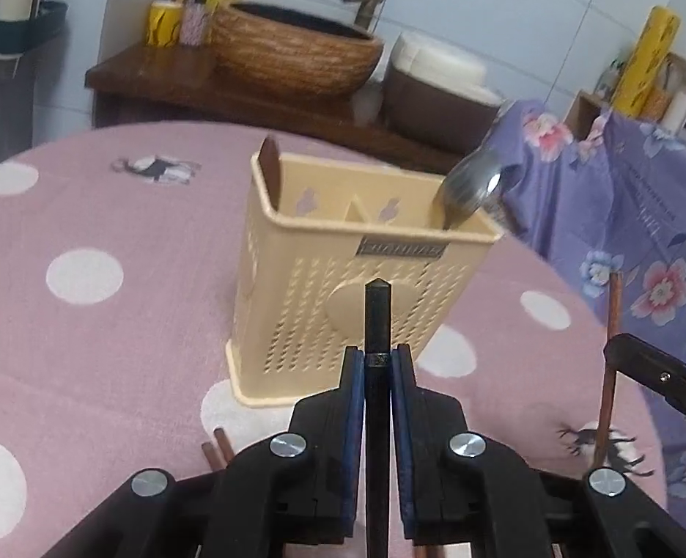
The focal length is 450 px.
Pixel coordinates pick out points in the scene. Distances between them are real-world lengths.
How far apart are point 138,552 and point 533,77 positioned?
4.785 feet

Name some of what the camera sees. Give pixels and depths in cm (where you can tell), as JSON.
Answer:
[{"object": "round table", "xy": [11, 339], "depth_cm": 26.2}, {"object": "cream perforated utensil holder", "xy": [348, 310], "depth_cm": 25.9}, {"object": "woven basin", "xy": [297, 50], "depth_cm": 74.6}, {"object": "brown utensil", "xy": [271, 174]}, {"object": "black chopstick", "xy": [377, 457], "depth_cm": 12.0}, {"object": "metal spoon", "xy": [469, 189], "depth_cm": 28.4}]

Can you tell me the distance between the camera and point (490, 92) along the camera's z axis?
77.8cm

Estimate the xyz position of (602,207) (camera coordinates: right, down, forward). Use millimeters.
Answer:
(634, -168, 958)

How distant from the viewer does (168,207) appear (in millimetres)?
446

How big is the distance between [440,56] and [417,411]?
779 mm

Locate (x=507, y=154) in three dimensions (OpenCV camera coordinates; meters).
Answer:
(0.329, -0.248, 0.834)

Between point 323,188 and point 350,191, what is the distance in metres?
0.02

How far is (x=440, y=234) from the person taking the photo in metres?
0.24

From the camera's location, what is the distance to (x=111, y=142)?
0.51m

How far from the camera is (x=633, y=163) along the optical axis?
0.96 meters

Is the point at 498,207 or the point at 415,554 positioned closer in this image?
the point at 415,554

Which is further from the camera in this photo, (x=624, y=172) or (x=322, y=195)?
(x=624, y=172)

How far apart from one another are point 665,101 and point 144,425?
1.40 metres

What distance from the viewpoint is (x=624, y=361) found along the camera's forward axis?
0.19 metres

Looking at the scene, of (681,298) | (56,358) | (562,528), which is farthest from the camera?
(681,298)

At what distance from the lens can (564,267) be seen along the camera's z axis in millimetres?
925

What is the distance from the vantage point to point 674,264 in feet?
2.53
